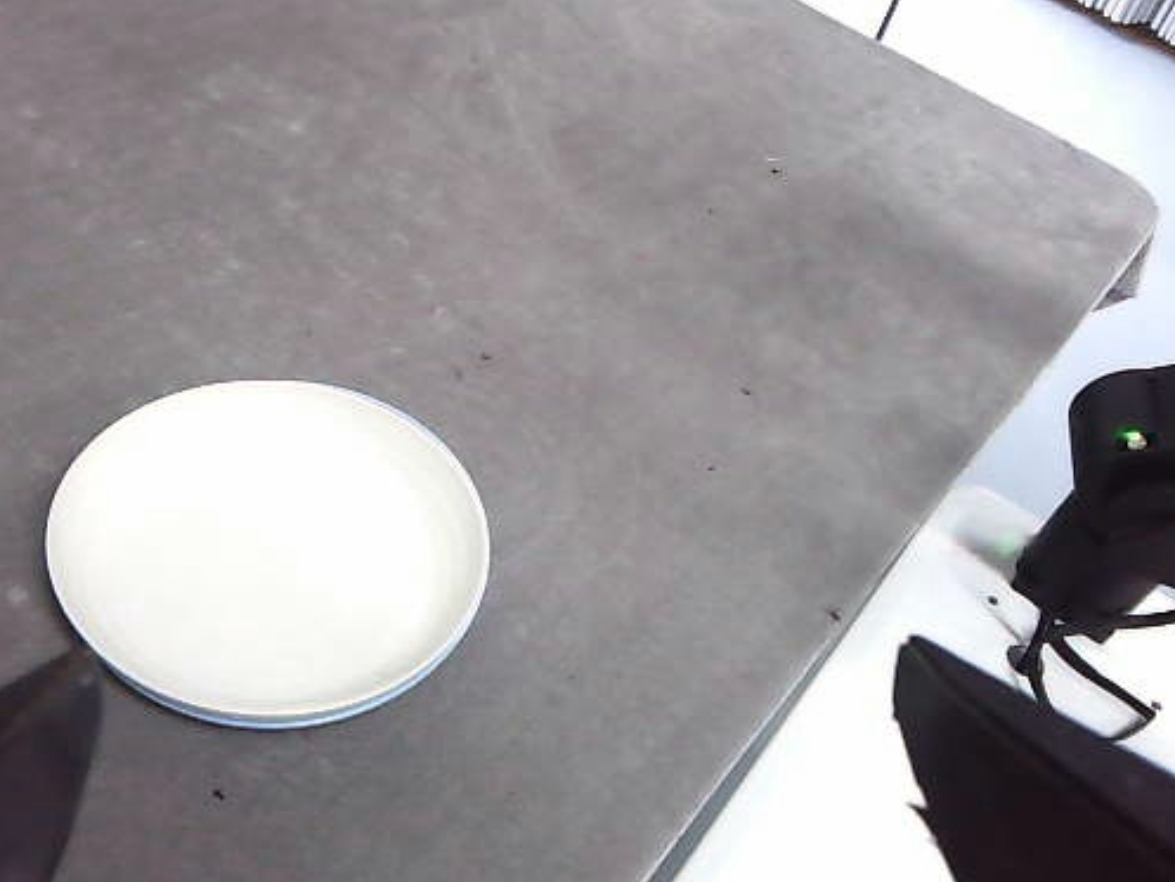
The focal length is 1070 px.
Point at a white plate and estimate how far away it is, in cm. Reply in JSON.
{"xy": [265, 547], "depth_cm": 53.5}
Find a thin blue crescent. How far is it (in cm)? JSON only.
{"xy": [438, 660], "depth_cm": 50.6}
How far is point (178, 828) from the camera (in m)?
0.440
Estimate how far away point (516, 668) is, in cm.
51.6
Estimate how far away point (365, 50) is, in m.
0.872
